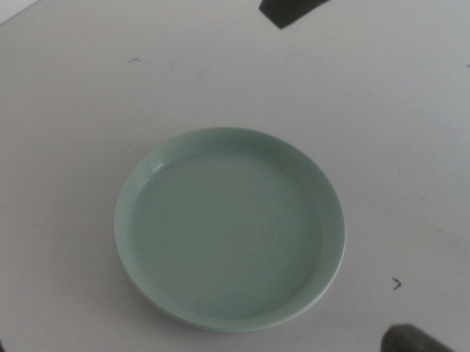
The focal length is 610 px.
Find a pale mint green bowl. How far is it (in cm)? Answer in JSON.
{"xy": [230, 229], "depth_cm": 52.5}
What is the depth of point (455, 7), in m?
0.67
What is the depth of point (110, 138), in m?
0.60
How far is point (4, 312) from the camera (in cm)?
49.2
